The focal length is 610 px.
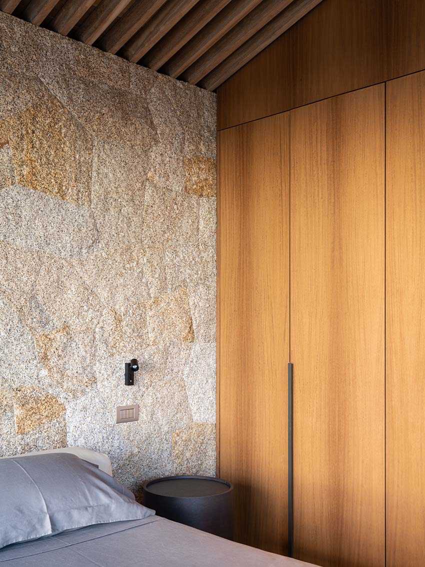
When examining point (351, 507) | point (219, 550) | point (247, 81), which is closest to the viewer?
point (219, 550)

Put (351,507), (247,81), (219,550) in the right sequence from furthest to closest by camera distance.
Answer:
(247,81)
(351,507)
(219,550)

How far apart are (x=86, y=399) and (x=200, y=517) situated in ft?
2.38

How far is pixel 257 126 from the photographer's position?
3.20 metres

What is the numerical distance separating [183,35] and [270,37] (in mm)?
464

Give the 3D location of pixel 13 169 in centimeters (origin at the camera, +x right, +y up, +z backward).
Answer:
(-84, 48, -258)

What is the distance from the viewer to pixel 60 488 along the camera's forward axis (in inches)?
81.9

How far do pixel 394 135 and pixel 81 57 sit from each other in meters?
1.46

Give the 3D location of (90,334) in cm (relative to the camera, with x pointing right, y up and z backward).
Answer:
(-56, -23, -283)

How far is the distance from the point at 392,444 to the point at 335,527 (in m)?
0.51

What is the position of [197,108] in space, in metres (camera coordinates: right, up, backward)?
(-0.08, 0.95, -3.34)

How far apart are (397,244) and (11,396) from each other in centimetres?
173

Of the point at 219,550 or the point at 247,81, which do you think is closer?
the point at 219,550

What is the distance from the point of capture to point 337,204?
111 inches

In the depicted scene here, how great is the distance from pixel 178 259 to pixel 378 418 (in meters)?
1.27

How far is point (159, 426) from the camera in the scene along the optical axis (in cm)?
309

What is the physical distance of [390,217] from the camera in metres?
2.62

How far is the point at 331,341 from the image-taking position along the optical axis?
283 centimetres

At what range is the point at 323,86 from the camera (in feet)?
9.48

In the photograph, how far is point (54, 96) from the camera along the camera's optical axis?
2734mm

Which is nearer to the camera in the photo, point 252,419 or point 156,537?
point 156,537

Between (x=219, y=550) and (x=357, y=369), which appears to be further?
(x=357, y=369)

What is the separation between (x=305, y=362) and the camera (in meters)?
2.93
